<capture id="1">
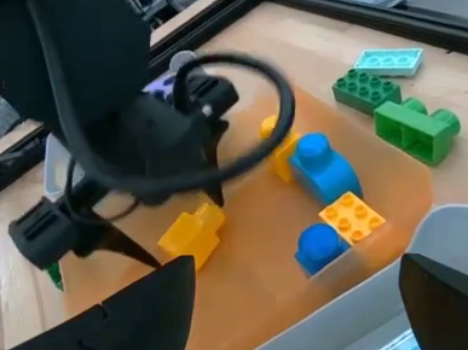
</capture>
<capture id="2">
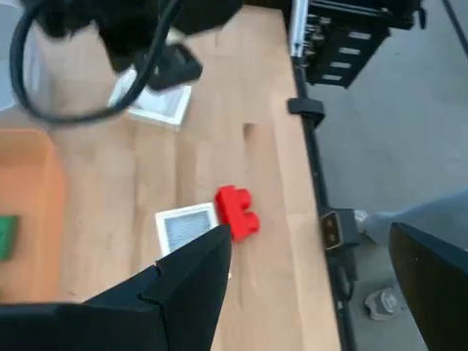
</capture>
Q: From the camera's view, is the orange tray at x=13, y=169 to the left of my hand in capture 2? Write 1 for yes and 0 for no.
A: 1
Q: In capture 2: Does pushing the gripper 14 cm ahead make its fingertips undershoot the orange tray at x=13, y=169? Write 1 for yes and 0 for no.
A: 1
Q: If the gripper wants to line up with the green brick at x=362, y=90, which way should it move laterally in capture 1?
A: Right
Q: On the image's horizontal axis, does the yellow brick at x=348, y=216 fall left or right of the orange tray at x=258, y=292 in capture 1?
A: Right
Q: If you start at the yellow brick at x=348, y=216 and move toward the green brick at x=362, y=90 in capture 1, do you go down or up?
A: Up
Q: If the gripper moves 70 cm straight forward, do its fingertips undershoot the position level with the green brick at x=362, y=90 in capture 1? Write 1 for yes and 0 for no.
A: 0
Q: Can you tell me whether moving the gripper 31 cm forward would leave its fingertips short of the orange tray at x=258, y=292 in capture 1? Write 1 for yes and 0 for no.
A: 0
